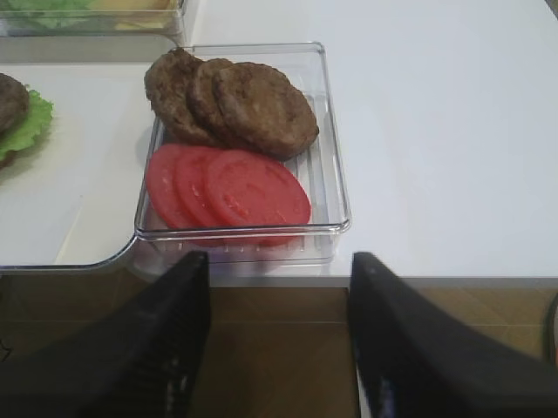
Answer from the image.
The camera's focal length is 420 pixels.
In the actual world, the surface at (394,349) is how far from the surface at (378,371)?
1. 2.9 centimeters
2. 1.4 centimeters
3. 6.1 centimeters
2

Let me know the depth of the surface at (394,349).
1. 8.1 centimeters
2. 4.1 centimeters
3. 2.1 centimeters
1

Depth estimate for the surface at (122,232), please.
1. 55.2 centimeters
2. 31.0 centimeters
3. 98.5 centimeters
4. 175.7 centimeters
2

